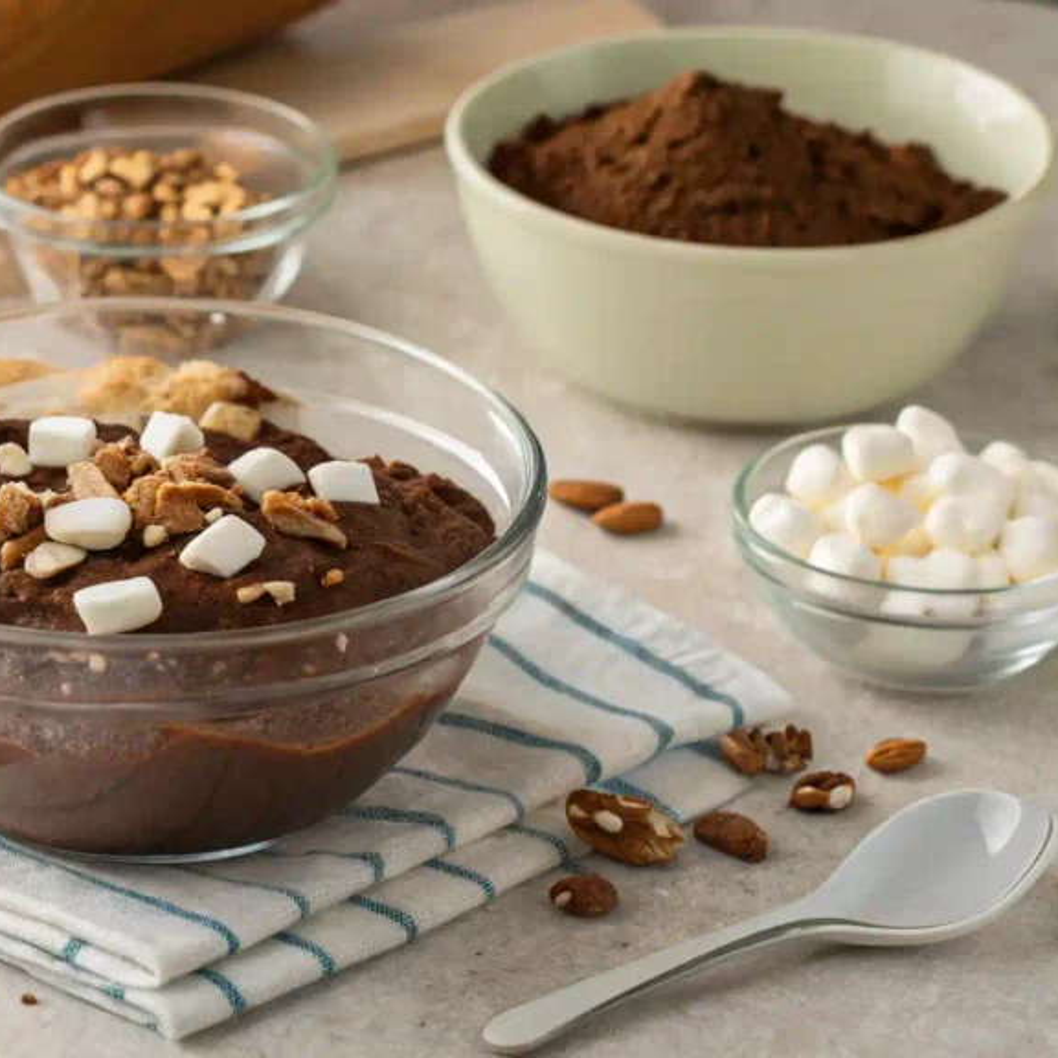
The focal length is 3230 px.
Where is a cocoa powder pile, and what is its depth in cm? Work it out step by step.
Position in the image: (731, 169)
Edges: (495, 151), (1005, 197)
Apparent size = sqrt((1005 - 495)**2 + (197 - 151)**2) = 512 px
Actual size ~ 15.7 cm
Distance from the camera = focal length * actual size / apparent size = 3230 * 15.7 / 512 = 99.0 cm
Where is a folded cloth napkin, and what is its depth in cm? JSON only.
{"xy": [309, 884], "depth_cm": 76.7}
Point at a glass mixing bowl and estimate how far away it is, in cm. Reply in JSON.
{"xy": [142, 695], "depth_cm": 73.2}
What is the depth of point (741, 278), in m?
0.94
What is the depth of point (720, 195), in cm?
97.1
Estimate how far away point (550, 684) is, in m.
0.85
